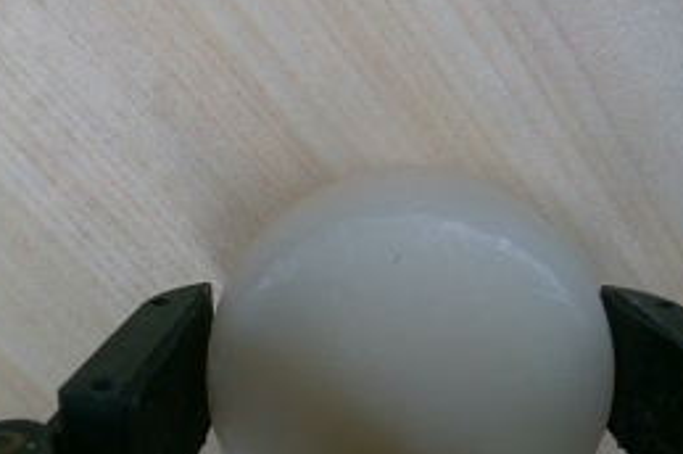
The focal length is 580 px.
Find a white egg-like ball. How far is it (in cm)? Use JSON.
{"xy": [412, 352], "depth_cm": 7.5}
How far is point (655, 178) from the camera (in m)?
0.111
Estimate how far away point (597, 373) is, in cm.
7.9
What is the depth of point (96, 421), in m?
0.064
